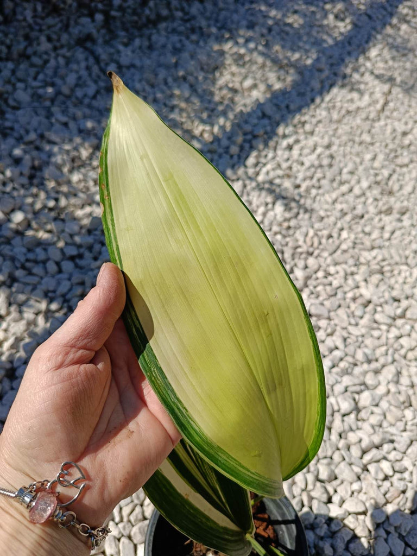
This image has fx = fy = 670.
Give the depth of the striped leaf at 209,304 relative to the camera. -> 30.8 cm
How far off is the heart-shaped charm from whoever took this picture? -> 30.9 cm
Estimate the distance from the camera to the surface at 125,365. -> 35.5 cm
Say whether the surface at 80,384 is located less than 60 cm from the camera that shot this. Yes or no? -> yes
What's the camera depth reading for the surface at 165,283? -> 30.8 cm
Work out how far the surface at 243,243 is from the camera's viewpoint. -> 31.3 cm
